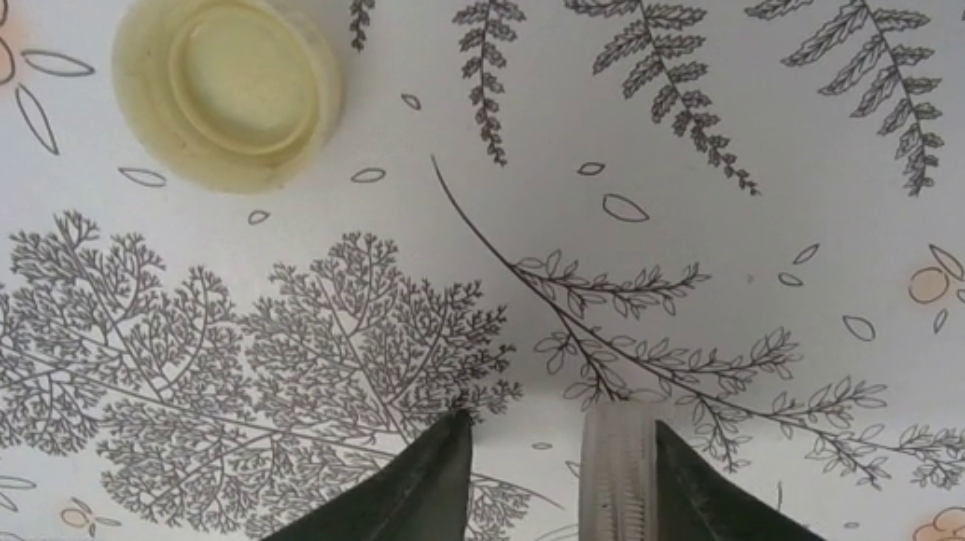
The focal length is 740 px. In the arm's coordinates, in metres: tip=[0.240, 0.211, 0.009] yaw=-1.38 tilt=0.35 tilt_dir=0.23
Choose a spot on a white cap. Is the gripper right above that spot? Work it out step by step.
White cap: at (616, 517)
Going straight down, the gripper lands at: (551, 426)
Offset right in the image ≈ 0.012 m
Offset up in the image ≈ 0.000 m
Image right, in the arm's axes = (cos(yaw), sin(yaw)) = (cos(-1.38), sin(-1.38)) = (0.190, -0.982)
Image up, in the arm's axes = (-sin(yaw), cos(yaw)) = (0.982, 0.190)
Move = offset right · image right + offset up · image up = 0.012 · (0.190, -0.982) + 0.000 · (0.982, 0.190) = (0.002, -0.012) m
Goal = tip + move = (0.240, 0.211) + (0.002, -0.012) = (0.242, 0.199) m
Distance to move = √(0.002² + (-0.012)²) = 0.012 m
Lined up (within 0.02 m)? 0.012 < 0.02, so yes
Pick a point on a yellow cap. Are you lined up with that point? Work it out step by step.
Yellow cap: at (230, 84)
Going straight down, the gripper lands at: (551, 426)
Offset right in the image ≈ -0.050 m
Offset up in the image ≈ 0.068 m
Image right, in the arm's axes = (cos(yaw), sin(yaw)) = (cos(-1.38), sin(-1.38)) = (0.190, -0.982)
Image up, in the arm's axes = (-sin(yaw), cos(yaw)) = (0.982, 0.190)
Move = offset right · image right + offset up · image up = -0.050 · (0.190, -0.982) + 0.068 · (0.982, 0.190) = (0.057, 0.062) m
Goal = tip + move = (0.240, 0.211) + (0.057, 0.062) = (0.297, 0.273) m
Distance to move = √(0.057² + 0.062²) = 0.084 m
Lined up (within 0.02 m)? 0.084 ≥ 0.02, so no
